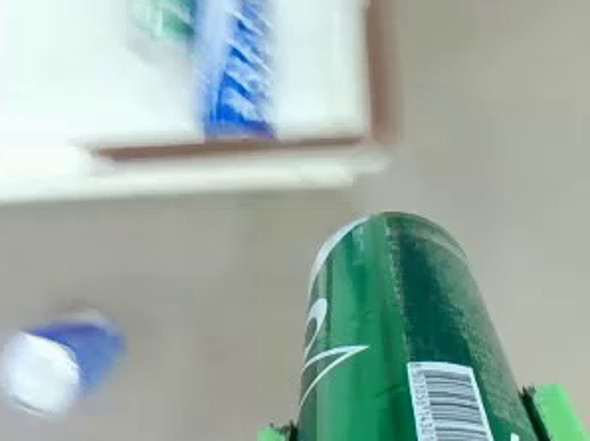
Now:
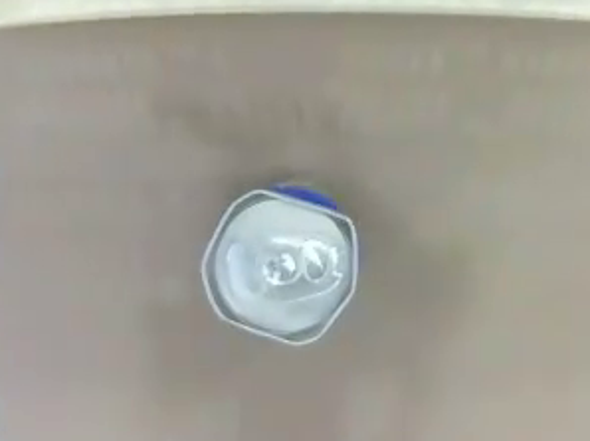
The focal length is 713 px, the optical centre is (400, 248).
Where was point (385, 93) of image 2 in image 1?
[147, 249]
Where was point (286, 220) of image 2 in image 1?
[42, 347]
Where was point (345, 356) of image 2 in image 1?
[133, 424]
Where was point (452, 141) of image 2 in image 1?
[193, 279]
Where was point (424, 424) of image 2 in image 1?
out of view
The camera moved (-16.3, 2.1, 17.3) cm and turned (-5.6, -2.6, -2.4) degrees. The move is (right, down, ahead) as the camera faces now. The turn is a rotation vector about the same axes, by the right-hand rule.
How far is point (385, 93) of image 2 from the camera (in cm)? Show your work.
Match in image 1: (147, 249)
Lens distortion: too large to triangulate
Estimated depth: about 36.4 cm
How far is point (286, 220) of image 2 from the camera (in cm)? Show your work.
Match in image 1: (42, 347)
Lens distortion: too large to triangulate
Estimated depth: about 23.5 cm
